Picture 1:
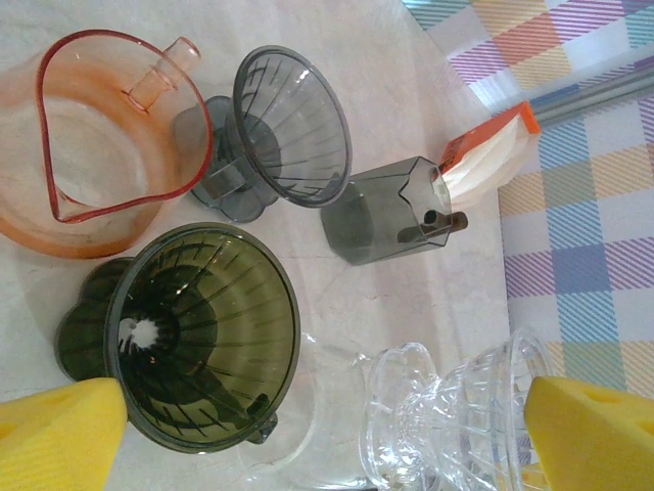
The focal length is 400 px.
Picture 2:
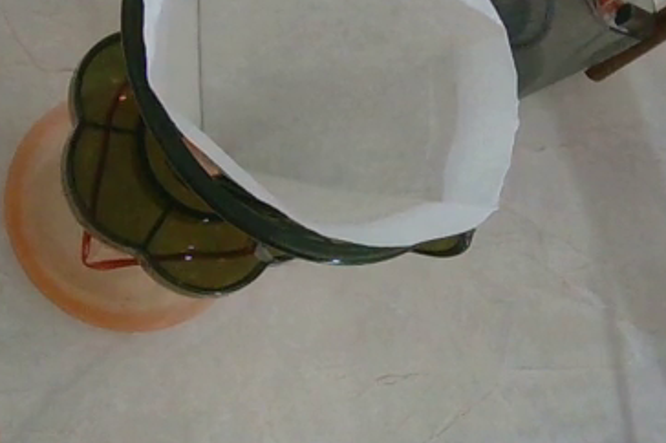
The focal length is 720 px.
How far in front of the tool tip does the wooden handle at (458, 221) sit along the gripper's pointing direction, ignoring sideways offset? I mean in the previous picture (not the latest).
31.2 cm
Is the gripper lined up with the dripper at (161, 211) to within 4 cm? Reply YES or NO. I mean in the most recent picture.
NO
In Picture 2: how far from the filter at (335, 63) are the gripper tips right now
13.5 cm
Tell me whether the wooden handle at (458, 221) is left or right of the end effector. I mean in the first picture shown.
Right
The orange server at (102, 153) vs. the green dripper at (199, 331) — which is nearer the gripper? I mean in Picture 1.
The green dripper
